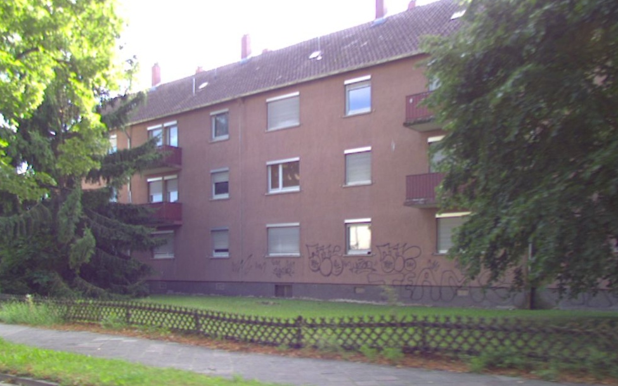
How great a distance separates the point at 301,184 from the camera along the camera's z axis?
32951 mm

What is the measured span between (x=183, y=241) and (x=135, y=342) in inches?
741

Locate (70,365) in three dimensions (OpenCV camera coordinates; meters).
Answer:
(-3.72, 2.60, 9.39)

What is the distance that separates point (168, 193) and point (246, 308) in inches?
443

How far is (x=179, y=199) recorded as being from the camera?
36.9m

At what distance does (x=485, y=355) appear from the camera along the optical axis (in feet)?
30.0

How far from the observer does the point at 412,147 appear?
2438 centimetres

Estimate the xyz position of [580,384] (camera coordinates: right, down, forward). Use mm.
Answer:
(3294, 2272, 7839)

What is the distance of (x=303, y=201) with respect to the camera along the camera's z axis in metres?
27.1

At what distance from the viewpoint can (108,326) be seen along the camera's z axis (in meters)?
14.2

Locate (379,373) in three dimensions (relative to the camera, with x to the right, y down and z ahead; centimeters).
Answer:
(101, 250, 895)

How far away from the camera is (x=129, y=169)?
26901mm

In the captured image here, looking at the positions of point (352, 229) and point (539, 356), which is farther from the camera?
point (352, 229)

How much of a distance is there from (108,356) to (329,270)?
618 inches

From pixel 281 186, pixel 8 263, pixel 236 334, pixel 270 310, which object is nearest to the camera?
pixel 236 334

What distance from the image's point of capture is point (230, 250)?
2950 cm

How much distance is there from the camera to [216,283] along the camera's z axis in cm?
2992

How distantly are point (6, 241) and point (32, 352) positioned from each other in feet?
46.4

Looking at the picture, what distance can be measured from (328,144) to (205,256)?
849 cm

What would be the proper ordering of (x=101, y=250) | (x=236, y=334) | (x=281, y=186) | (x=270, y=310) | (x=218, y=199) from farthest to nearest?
(x=218, y=199) → (x=281, y=186) → (x=101, y=250) → (x=270, y=310) → (x=236, y=334)

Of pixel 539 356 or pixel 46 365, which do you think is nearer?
pixel 539 356

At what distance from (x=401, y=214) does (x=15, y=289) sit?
50.2 ft
